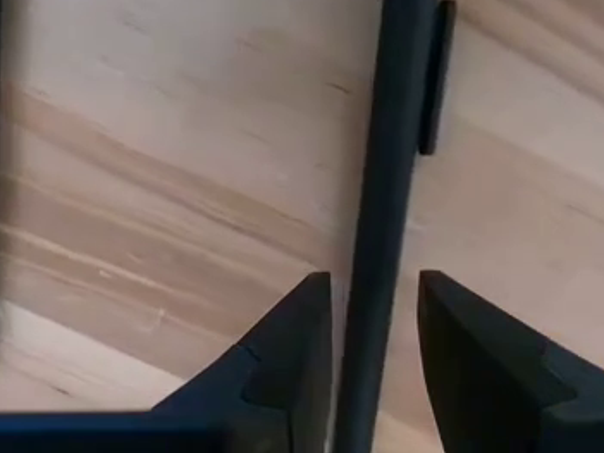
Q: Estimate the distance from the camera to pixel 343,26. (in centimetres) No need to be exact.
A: ~11cm
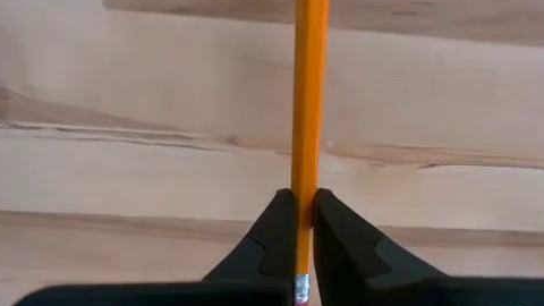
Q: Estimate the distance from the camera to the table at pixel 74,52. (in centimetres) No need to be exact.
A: ~13cm
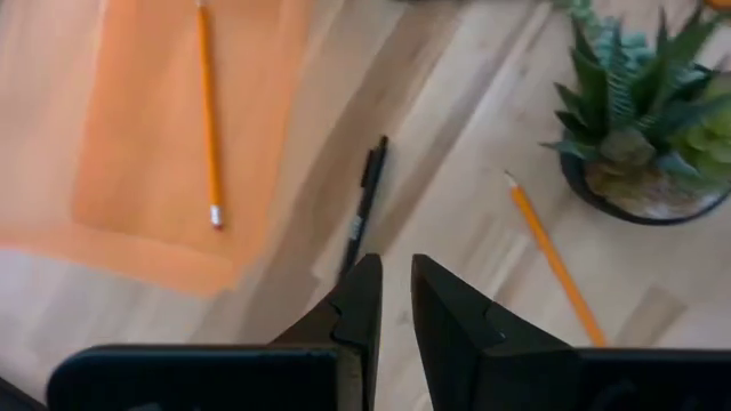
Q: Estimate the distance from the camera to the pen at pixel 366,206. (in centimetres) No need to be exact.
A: ~29cm
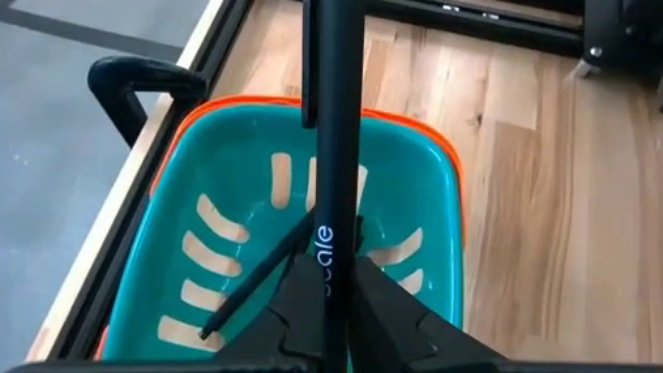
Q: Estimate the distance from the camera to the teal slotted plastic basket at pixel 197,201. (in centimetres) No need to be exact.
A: ~26cm
